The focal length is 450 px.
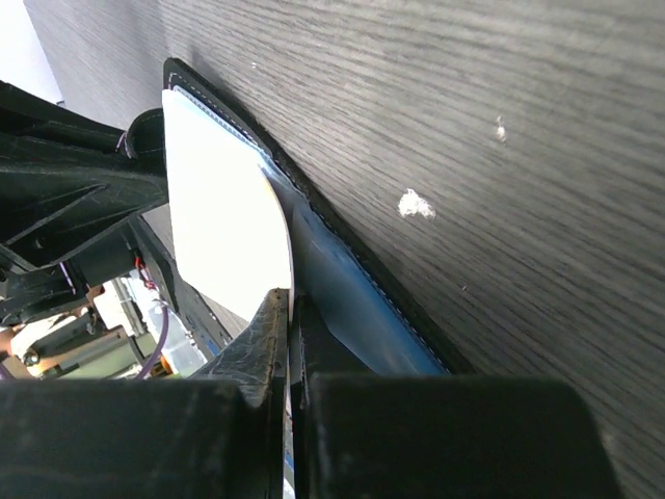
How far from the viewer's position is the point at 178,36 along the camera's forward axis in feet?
0.520

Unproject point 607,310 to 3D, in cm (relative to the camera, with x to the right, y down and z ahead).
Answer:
(4.1, 0.9, 7.0)

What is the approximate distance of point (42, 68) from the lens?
57.6 centimetres

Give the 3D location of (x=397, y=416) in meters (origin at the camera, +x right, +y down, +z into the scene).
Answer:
(0.005, 0.012, 0.033)

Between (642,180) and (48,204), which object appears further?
(48,204)

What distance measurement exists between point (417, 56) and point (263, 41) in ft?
0.174

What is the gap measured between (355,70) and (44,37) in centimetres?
49.9

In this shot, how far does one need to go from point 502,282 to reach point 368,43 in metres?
0.051

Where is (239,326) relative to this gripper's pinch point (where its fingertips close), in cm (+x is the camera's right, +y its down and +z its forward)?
(-4.4, 3.0, 12.6)

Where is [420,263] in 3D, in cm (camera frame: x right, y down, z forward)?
(1.9, 0.3, 10.2)

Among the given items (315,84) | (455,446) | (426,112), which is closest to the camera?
(455,446)

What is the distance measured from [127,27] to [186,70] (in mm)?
88

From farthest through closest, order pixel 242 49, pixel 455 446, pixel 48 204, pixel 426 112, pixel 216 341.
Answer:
1. pixel 216 341
2. pixel 48 204
3. pixel 242 49
4. pixel 426 112
5. pixel 455 446

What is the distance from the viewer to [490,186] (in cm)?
7.8

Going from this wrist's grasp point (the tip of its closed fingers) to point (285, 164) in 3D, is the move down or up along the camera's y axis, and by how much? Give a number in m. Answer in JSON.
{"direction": "up", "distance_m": 0.041}

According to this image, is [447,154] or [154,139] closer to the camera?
[447,154]

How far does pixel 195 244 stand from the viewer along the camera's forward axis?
0.591 ft

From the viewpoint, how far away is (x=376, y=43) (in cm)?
8.4

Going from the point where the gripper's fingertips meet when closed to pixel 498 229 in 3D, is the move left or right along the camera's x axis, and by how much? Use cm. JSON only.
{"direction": "right", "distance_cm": 4.3}

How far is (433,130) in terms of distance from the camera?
82 mm

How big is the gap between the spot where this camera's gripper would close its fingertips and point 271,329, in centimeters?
4.3

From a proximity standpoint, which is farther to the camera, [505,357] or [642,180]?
[505,357]

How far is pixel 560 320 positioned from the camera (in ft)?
0.255

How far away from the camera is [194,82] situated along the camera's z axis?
0.142 m

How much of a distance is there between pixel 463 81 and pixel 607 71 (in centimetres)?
2.1

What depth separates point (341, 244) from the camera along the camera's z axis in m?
0.117

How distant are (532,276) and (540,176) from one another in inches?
0.71
